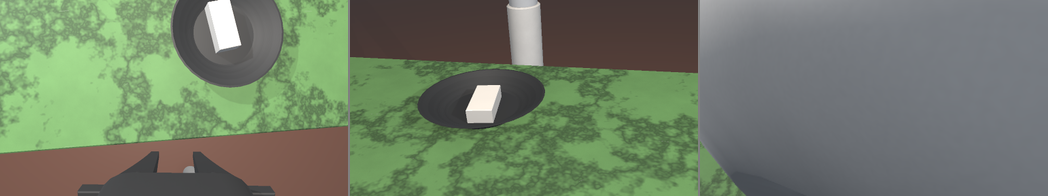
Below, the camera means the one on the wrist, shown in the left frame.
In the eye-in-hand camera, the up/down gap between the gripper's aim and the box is 11 centimeters up.
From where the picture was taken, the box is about 30 centimeters away.
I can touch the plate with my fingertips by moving 9 centimeters to the right, 6 centimeters up and 20 centimeters forward.
